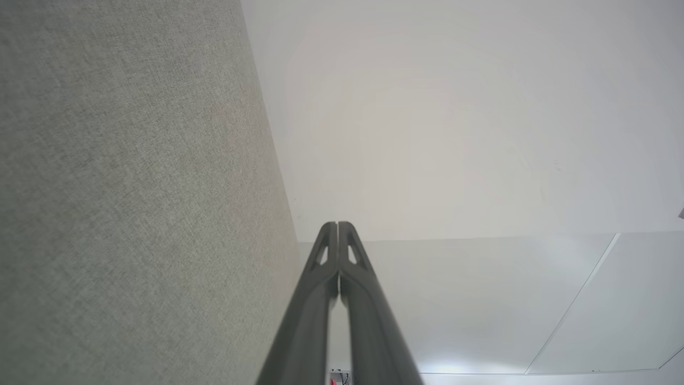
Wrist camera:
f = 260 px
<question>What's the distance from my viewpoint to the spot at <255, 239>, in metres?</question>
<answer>0.302 metres.</answer>
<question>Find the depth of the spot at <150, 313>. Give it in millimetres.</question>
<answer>159 millimetres.</answer>
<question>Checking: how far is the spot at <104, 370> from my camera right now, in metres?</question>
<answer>0.131 metres.</answer>
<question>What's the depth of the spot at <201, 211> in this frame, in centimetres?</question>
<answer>20.7 centimetres.</answer>
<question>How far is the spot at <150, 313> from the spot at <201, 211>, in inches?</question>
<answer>3.0 inches.</answer>
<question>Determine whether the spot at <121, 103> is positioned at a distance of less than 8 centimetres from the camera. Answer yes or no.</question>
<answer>No.</answer>
